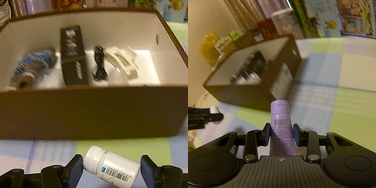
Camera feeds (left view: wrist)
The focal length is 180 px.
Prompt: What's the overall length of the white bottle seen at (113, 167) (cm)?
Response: About 4.5cm.

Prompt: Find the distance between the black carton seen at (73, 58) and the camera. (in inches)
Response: About 11.2in.

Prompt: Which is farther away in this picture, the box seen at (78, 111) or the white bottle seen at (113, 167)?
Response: The box.

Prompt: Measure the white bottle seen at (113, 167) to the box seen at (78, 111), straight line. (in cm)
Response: About 10.2cm.

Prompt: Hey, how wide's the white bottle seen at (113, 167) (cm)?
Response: About 2.5cm.

